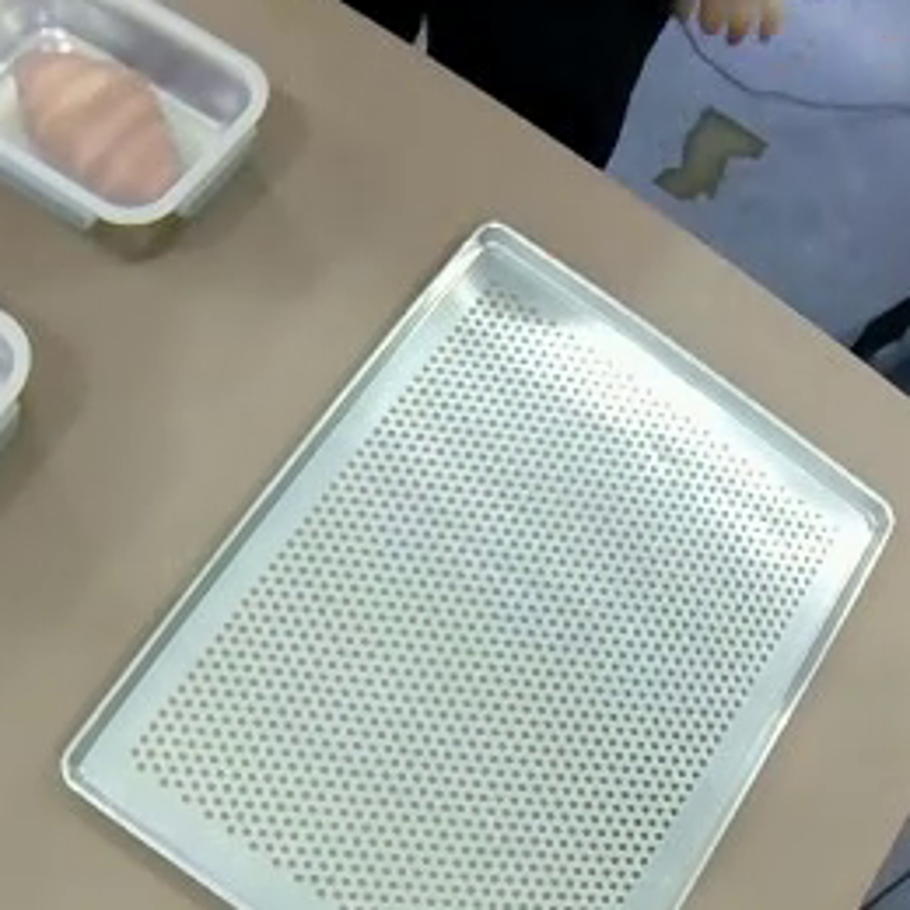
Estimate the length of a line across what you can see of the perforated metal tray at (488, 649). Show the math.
Physical size ≈ 30.9 cm
Opposite edges: (265, 490), (727, 824)
Size in the image = √((727 - 265)² + (824 - 490)²) = 570 px
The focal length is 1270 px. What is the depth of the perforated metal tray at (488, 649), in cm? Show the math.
Depth = focal length · physical size / size in the image = 1270 · 30.9 / 570 = 68.8 cm
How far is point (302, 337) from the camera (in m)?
0.700
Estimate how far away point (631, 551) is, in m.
0.704
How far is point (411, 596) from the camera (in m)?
0.675
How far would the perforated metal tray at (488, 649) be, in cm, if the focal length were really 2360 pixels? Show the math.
Depth = focal length · physical size / size in the image = 2360 · 30.9 / 570 = 127.9 cm
